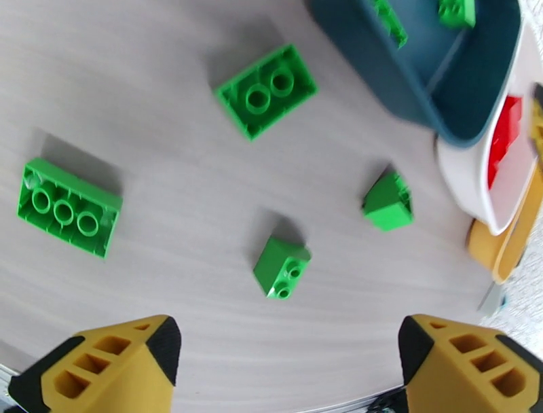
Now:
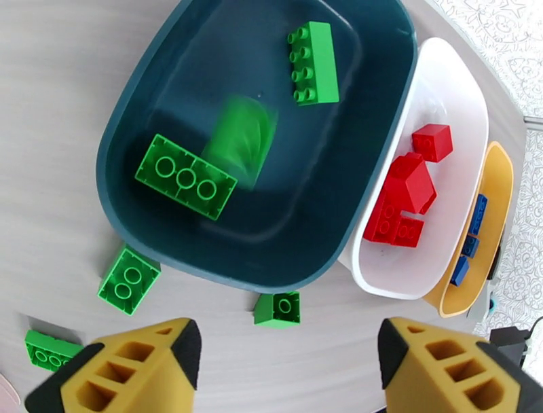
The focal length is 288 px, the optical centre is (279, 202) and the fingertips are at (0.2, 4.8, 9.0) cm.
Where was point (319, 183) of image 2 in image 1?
[450, 87]
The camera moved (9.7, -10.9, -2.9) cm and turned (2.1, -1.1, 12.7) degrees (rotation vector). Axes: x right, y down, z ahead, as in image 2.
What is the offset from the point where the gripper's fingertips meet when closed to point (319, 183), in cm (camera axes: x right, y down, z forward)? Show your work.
In image 1: (450, 87)
Lens distortion: too large to triangulate
Estimated depth ≈ 22.7 cm
Right of the camera = (x - centre x) * depth / focal length = (319 - 279) * 22.7 / 288 = 3.2 cm
Down from the camera = (y - centre y) * depth / focal length = (183 - 202) * 22.7 / 288 = -1.5 cm
Offset = (right, down, depth) - fingertips = (3.2, -1.5, 22.7) - (0.2, 4.8, 9.0) = (3.0, -6.3, 13.7) cm
Would closing now pinch that exact spot? no
